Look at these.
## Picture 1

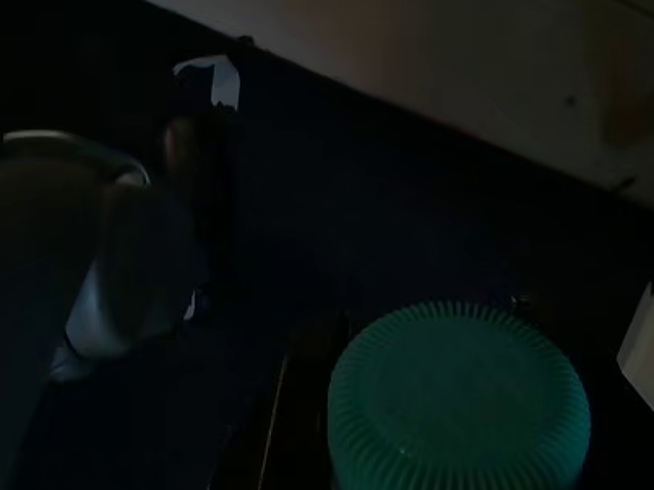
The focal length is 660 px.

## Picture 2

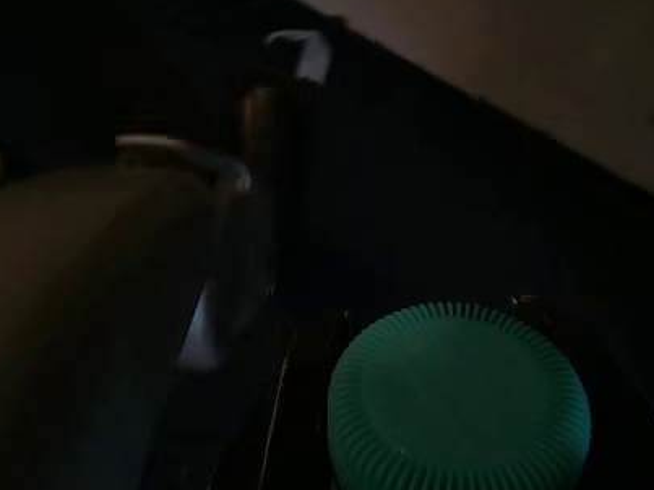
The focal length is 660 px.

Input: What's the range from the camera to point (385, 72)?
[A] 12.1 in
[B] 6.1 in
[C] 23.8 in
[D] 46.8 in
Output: C
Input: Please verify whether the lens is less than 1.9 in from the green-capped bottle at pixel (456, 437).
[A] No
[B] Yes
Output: A
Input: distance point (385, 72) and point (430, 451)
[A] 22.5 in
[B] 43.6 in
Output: A
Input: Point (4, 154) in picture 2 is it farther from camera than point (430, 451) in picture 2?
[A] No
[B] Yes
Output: B
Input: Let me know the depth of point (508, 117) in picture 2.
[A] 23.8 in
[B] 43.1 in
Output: A
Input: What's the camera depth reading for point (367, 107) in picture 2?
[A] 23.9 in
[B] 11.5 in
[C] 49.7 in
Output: A
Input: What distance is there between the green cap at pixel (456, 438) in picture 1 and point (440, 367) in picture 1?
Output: 0.3 in
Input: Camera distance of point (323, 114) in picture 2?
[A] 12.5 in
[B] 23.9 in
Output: B
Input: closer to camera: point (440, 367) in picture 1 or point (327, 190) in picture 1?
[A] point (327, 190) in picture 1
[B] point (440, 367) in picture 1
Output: B
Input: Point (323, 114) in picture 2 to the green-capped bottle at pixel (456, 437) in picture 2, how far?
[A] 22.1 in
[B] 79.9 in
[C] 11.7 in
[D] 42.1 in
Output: A
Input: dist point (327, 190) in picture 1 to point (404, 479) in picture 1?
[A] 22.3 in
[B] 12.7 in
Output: A
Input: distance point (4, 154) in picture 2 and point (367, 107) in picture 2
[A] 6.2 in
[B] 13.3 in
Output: B
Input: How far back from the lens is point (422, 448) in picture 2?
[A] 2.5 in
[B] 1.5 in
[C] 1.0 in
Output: A
